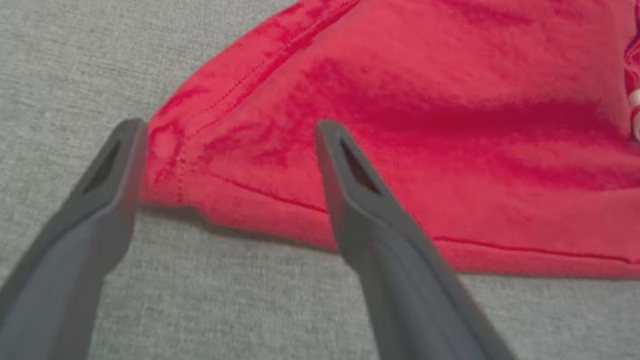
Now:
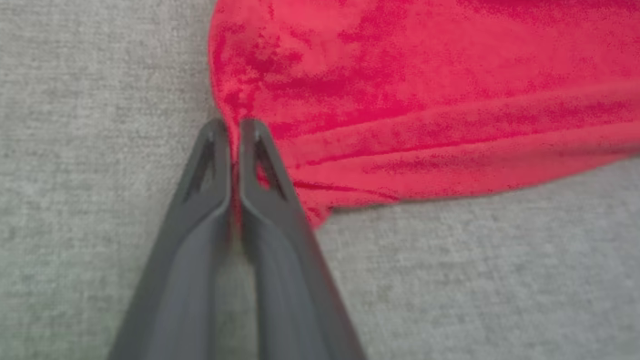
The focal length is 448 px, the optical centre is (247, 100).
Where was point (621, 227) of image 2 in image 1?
[561, 344]
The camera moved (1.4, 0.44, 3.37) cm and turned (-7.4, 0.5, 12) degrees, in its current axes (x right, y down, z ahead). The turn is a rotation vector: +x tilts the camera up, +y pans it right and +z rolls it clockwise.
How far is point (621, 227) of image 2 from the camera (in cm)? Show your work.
Same point in image 1: (561, 344)
Lens distortion: too large to triangulate
Estimated depth ≈ 11.2 cm
